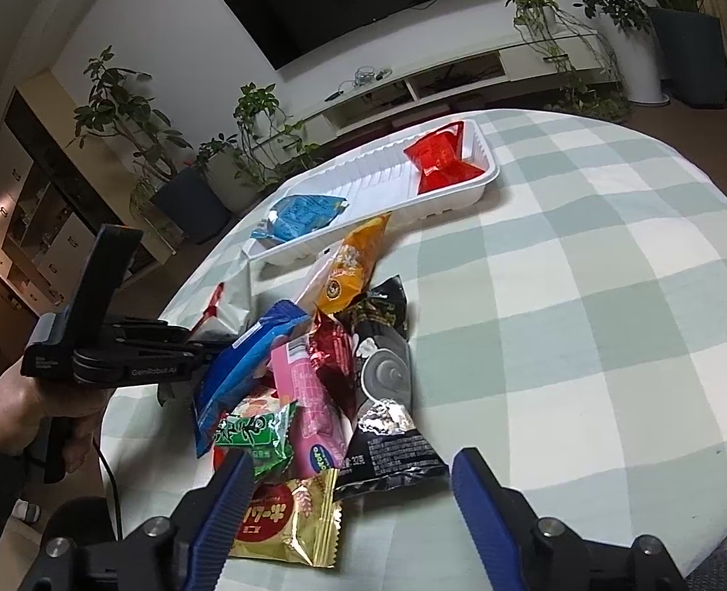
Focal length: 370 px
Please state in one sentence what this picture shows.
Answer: The picture shows a pile of colourful wrapped packets beside a white tray on a table with a checked cloth, with a hand-held black device at the left.
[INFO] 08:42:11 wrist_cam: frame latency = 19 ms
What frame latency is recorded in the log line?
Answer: 19 ms
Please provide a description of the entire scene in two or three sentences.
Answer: A table covered with a green and white checked cloth holds a heap of packets in various colours, and a white tray behind them contains a blue packet and a red packet. At the left, a hand holds a black device near the heap, while two gripper fingers appear at the bottom edge. Leafy potted plants, a low white cabinet and a dark screen on the wall are visible in the background.
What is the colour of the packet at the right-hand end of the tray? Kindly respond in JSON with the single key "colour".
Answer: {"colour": "red"}
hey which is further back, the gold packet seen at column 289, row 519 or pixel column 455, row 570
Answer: gold packet seen at column 289, row 519
